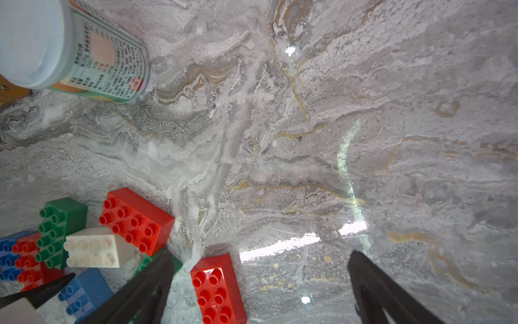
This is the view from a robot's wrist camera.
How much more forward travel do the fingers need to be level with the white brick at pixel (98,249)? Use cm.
6.1 cm
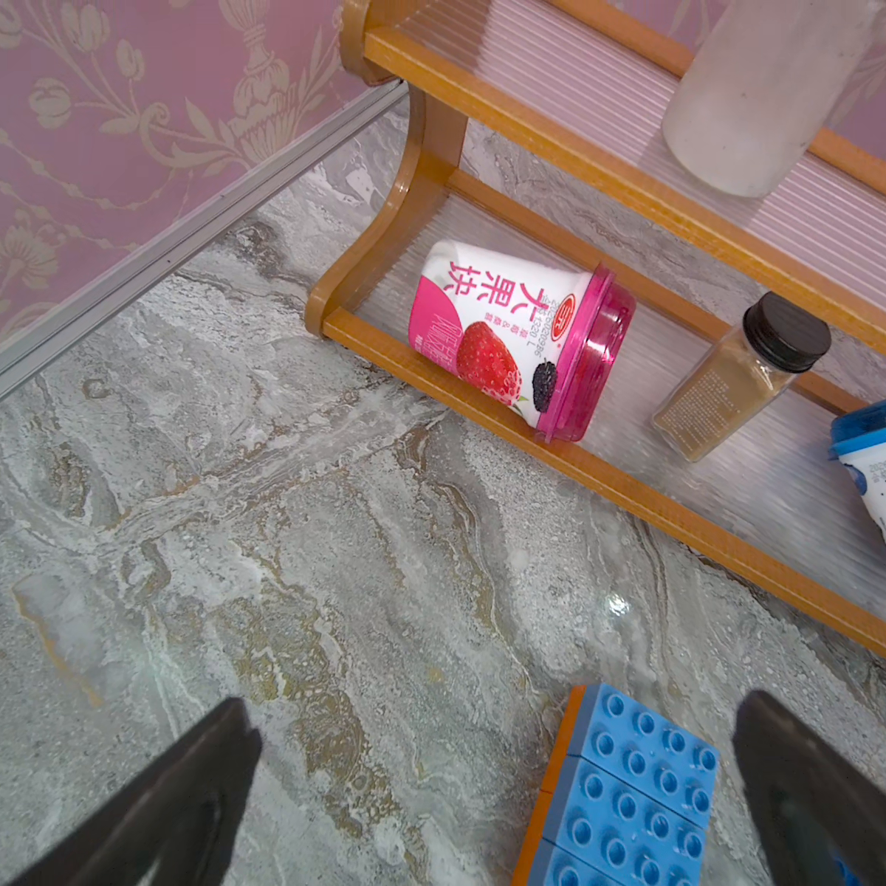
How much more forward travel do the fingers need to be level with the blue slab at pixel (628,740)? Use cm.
8.1 cm
